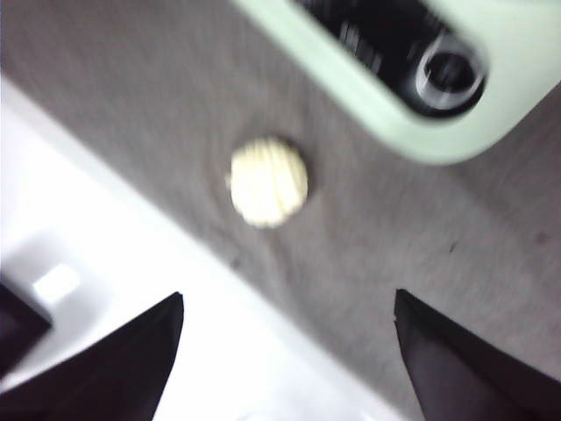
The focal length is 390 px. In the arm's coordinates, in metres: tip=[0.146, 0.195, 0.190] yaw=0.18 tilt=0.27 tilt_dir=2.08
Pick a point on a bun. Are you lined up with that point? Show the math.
Bun: at (269, 181)
Going straight down, the gripper lands at: (308, 223)
Error right in the picture ≈ -0.025 m
Error up in the picture ≈ 0.032 m
Picture right, in the arm's axes = (cos(yaw), sin(yaw)) = (cos(0.18), sin(0.18)) = (0.984, 0.179)
Picture up, in the arm's axes = (-sin(yaw), cos(yaw)) = (-0.179, 0.984)
Move = error right × picture right + error up × picture up = -0.025 × (0.984, 0.179) + 0.032 × (-0.179, 0.984) = (-0.030, 0.027) m
Target = tip + move = (0.146, 0.195) + (-0.030, 0.027) = (0.116, 0.222) m
Length of the move = √((-0.030)² + 0.027²) = 0.040 m
Lined up (within 0.02 m)? 0.040 ≥ 0.02, so no
